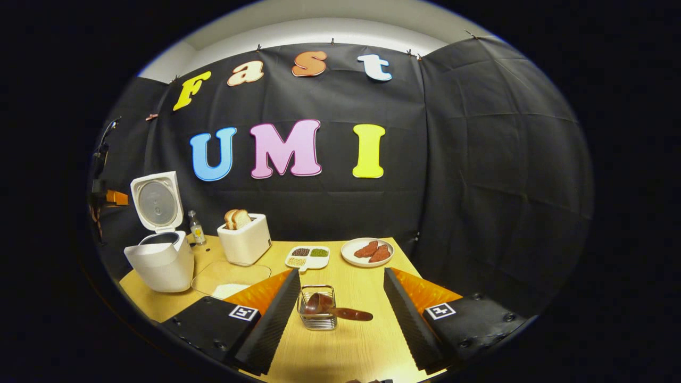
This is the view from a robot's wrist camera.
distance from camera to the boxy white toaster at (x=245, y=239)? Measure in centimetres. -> 50.5 cm
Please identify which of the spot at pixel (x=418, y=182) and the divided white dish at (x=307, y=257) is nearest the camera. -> The divided white dish at (x=307, y=257)
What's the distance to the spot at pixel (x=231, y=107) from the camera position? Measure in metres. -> 0.640 m
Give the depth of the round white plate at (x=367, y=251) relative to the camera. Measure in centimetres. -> 60.9 cm
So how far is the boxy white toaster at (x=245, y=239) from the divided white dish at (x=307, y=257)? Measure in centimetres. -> 24.1 cm
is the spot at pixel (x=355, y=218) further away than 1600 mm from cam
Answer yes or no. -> No
